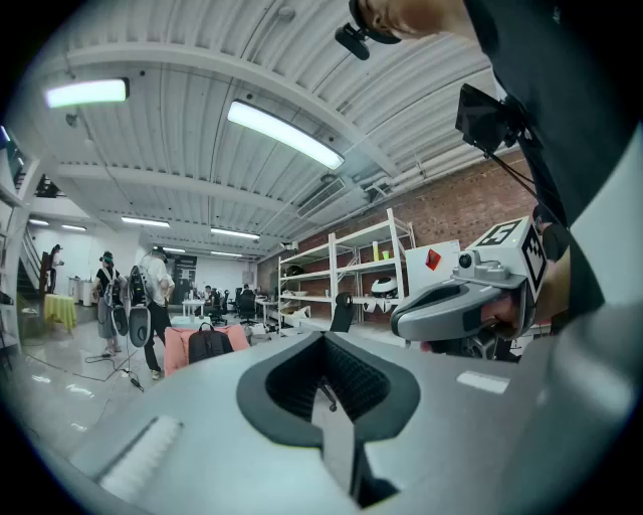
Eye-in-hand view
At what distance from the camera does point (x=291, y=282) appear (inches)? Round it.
159in.
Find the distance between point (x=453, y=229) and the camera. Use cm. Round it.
151cm.
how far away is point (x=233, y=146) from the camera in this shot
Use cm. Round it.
152cm.
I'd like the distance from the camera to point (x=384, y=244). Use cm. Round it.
225cm.
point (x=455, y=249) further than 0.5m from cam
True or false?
True.
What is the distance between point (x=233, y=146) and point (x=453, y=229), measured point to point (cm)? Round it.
294cm.
